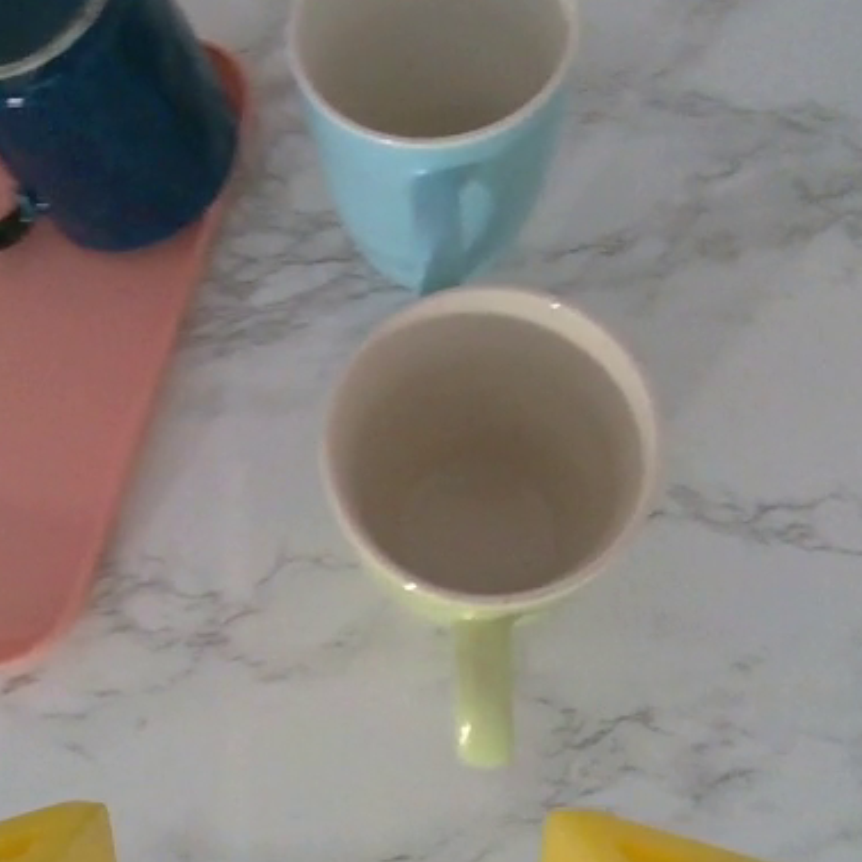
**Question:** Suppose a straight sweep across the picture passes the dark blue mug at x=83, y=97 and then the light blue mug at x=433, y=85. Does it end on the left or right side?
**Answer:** right

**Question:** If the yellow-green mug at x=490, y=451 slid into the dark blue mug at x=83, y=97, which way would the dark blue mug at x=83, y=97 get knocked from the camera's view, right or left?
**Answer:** left

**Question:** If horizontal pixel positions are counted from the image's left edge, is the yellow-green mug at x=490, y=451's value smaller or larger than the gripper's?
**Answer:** larger

